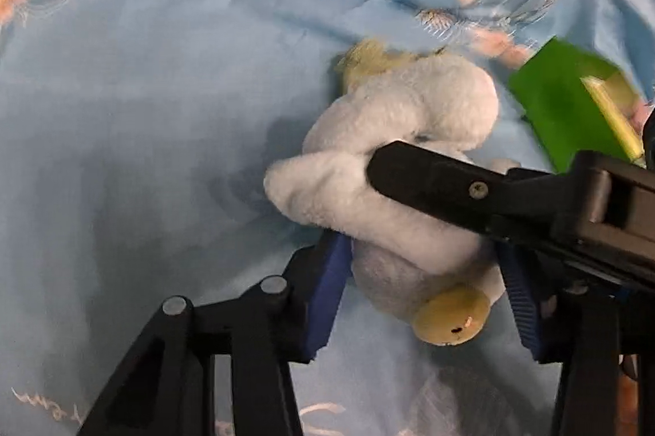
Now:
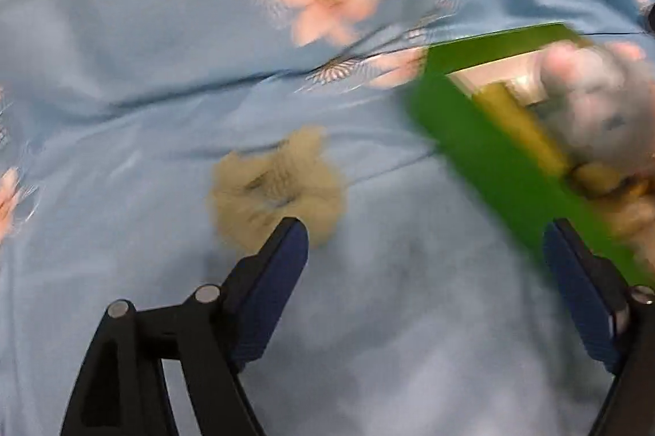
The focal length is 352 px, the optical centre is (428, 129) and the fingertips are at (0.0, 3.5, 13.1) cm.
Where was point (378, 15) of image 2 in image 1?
out of view
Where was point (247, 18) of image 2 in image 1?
out of view
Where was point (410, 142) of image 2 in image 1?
[511, 104]
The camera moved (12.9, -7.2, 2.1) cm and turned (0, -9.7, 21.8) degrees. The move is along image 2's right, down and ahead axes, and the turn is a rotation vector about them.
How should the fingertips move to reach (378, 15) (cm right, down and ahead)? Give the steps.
In image 1: out of view, so can't triangulate
Estimated depth ~ 33.8 cm
Right of the camera ~ -5.0 cm
Down from the camera ~ -11.5 cm
From the fingertips = (right, down, depth) - fingertips = (-5.0, -11.5, 33.8) - (0.0, 3.5, 13.1) = (-5.0, -15.0, 20.7) cm
Between the fingers? no
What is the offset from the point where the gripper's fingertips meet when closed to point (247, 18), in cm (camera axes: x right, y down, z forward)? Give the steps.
In image 1: out of view, so can't triangulate
Estimated depth ~ 28.4 cm
Right of the camera ~ -16.8 cm
Down from the camera ~ -10.3 cm
From the fingertips = (right, down, depth) - fingertips = (-16.8, -10.3, 28.4) - (0.0, 3.5, 13.1) = (-16.8, -13.8, 15.3) cm
Between the fingers? no
